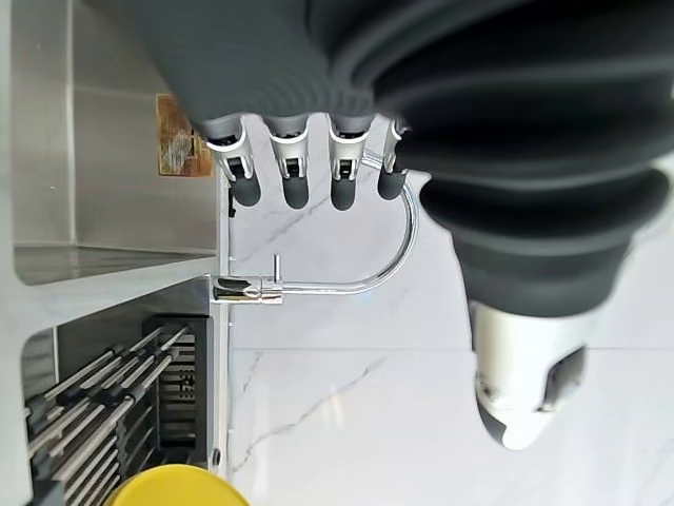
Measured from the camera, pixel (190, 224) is 46.5 cm away.
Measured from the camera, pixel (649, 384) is 70.4 cm away.
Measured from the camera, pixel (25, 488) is 13.2 cm away.
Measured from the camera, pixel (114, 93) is 43.5 cm away.
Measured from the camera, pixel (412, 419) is 65.6 cm away.
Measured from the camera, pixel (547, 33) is 4.1 cm away.
